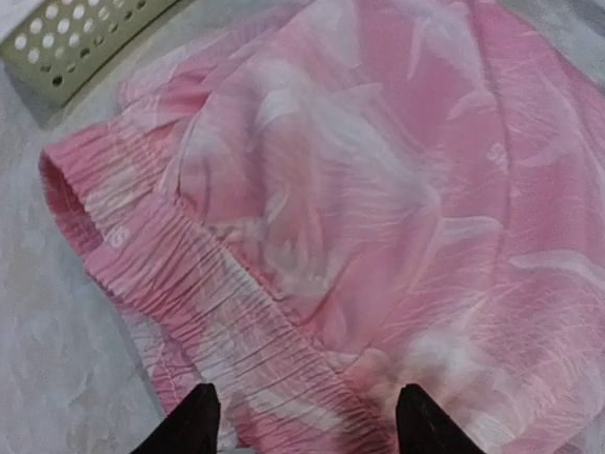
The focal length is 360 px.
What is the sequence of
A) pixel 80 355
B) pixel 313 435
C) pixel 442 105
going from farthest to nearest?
pixel 80 355 > pixel 442 105 > pixel 313 435

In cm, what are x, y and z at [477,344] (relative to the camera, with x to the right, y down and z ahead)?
(5.6, 3.8, 10.2)

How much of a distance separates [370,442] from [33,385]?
7.54 inches

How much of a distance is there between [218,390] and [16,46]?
24.5 centimetres

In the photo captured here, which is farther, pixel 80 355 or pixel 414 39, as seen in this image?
pixel 80 355

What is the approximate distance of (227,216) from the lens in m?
0.13

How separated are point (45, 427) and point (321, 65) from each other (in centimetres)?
23.8

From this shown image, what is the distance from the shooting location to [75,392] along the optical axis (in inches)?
6.02

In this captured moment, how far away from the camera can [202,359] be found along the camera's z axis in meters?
0.12

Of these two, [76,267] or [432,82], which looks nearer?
[432,82]

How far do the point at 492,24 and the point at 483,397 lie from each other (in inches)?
6.73

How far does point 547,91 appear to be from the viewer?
0.13 metres

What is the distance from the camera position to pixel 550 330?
0.10 m

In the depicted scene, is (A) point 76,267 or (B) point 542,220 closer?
(B) point 542,220

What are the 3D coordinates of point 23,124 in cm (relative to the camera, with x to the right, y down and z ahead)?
(-24.1, -8.6, 23.6)

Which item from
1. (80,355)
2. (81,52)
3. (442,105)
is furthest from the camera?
(81,52)

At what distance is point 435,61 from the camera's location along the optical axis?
5.32 inches

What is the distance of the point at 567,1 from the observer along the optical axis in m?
0.20

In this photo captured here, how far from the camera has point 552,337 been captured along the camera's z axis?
9.6cm

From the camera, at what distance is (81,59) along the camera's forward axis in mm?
216

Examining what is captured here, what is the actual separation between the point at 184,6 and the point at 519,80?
0.843 feet

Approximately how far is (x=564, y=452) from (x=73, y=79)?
38.3 centimetres

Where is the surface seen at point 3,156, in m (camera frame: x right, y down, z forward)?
(-0.254, -0.058, 0.227)
